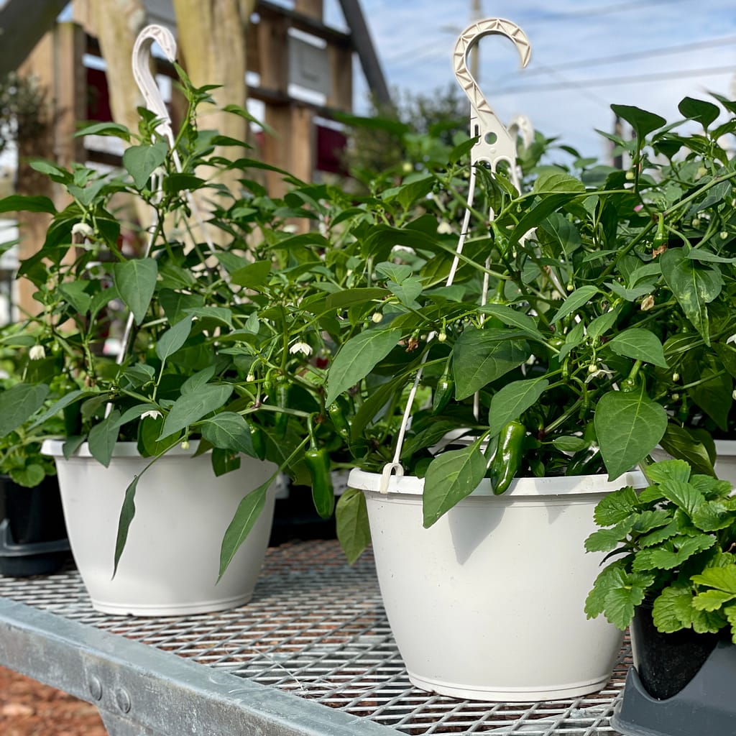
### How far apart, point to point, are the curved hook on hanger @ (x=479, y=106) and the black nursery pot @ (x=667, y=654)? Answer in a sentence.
My estimate is 0.56 meters.

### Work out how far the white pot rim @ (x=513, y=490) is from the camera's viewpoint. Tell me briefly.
Around 1.24 meters.

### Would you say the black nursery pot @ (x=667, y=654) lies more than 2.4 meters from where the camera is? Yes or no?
no

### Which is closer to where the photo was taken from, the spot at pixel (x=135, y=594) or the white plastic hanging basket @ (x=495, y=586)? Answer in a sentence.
Pretty sure it's the white plastic hanging basket @ (x=495, y=586).

